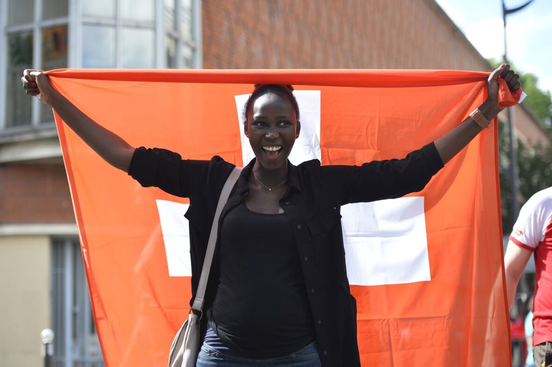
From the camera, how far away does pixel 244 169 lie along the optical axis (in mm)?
2969

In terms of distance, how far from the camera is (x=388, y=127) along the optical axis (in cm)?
378

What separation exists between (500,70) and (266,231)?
4.35 ft

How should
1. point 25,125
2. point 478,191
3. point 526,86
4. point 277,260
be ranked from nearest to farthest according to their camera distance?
point 277,260 → point 478,191 → point 25,125 → point 526,86

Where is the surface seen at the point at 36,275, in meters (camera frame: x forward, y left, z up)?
(10.08, 3.46, -1.33)

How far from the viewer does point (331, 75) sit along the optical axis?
337 centimetres

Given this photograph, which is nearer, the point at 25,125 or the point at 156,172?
the point at 156,172

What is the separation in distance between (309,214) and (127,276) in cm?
129

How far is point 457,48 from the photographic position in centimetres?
3218

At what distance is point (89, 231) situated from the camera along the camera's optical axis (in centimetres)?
364

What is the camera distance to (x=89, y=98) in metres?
3.66

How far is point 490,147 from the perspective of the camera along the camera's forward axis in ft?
11.5

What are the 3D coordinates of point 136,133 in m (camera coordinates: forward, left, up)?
(3.73, 0.75, 0.27)

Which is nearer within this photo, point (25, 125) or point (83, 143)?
point (83, 143)

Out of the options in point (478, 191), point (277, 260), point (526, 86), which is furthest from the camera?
point (526, 86)

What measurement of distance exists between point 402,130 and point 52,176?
7638mm

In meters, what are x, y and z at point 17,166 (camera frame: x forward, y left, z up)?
(10.25, 3.80, 0.25)

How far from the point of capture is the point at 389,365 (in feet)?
11.9

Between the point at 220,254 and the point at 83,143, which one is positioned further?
the point at 83,143

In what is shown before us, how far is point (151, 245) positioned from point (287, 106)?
123cm

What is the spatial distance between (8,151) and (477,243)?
27.1ft

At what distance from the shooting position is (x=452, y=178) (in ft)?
11.9

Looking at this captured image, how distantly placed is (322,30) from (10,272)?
9.87 m
